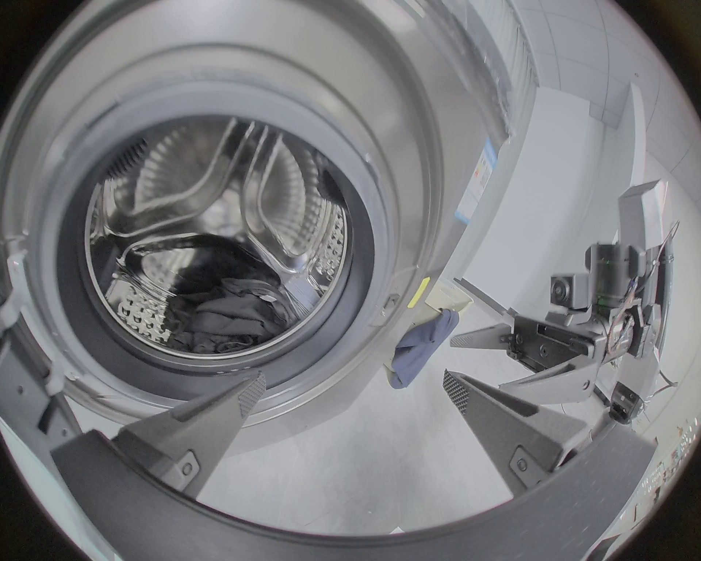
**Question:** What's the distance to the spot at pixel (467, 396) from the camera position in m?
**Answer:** The spot at pixel (467, 396) sits about 0.073 m away.

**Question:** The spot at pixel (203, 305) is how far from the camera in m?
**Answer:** The camera is 0.301 m from the spot at pixel (203, 305).

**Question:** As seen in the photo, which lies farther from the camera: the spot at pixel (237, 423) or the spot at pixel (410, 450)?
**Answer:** The more distant is the spot at pixel (410, 450).

